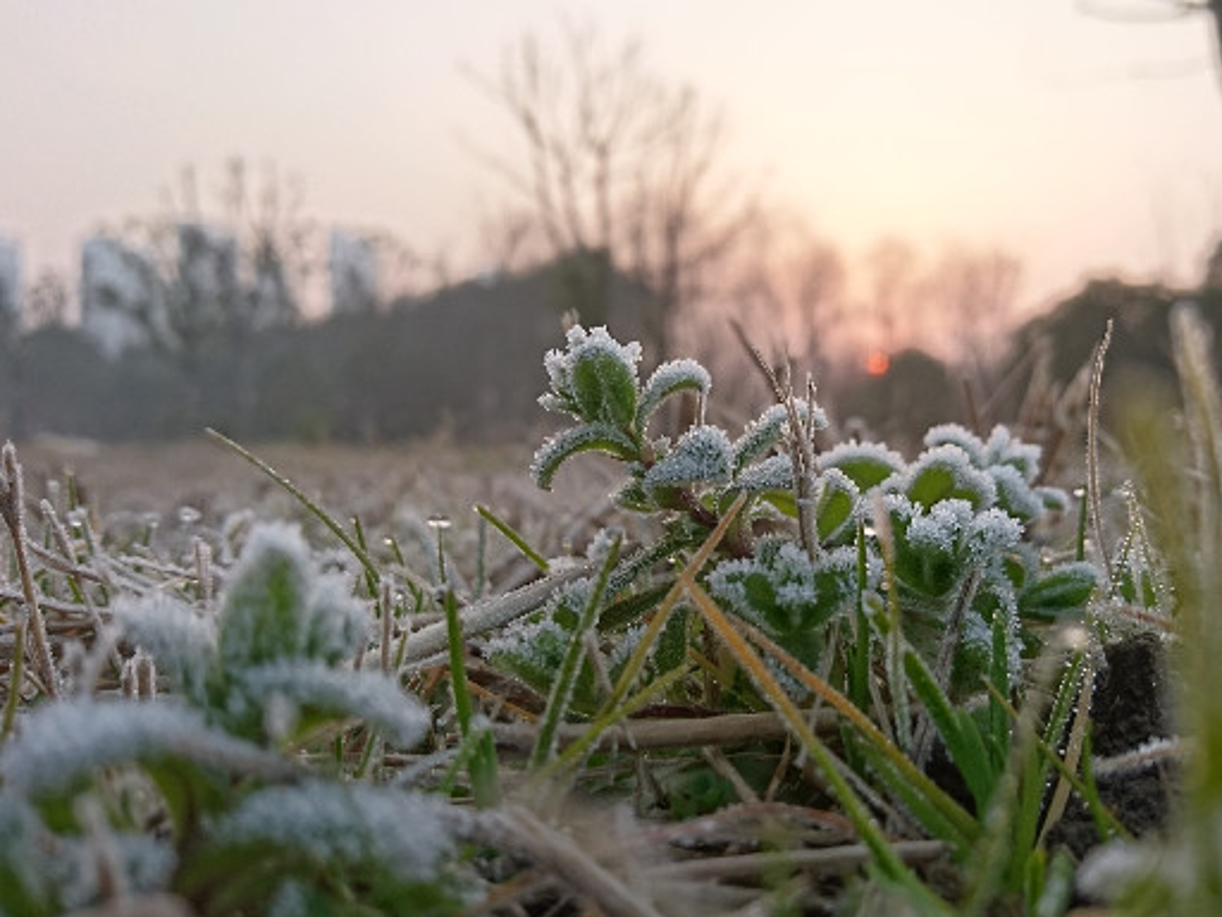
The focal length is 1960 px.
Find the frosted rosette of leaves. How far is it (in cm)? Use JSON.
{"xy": [273, 648], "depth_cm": 18.1}
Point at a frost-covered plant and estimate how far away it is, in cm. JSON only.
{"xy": [795, 538], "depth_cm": 25.5}
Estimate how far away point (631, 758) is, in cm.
22.8
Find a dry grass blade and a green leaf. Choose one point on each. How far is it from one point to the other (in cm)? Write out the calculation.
Dry grass blade: pixel (671, 731), depth ≈ 22.7 cm
Green leaf: pixel (955, 734), depth ≈ 20.9 cm
Difference in the image plane ≈ 3.1 cm
Depth difference = 22.7 − 20.9 = 1.8 cm
Distance = √(difference in the image plane² + depth difference²) = √(3.1² + 1.8²) = 3.6 cm
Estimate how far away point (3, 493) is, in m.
0.256
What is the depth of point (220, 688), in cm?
18.1
